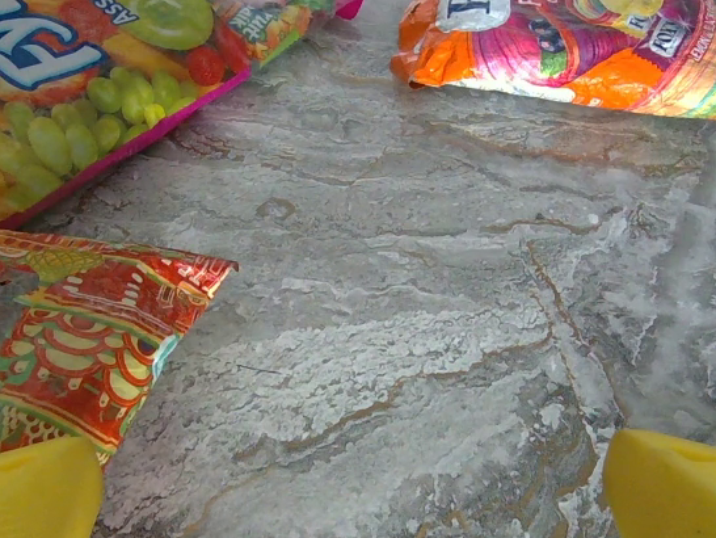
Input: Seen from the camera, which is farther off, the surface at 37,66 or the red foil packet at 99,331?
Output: surface at 37,66
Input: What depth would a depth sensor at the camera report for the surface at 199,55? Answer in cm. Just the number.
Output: 21.1
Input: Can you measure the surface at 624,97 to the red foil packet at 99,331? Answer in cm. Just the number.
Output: 22.1
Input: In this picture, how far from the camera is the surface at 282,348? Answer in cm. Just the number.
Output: 16.4
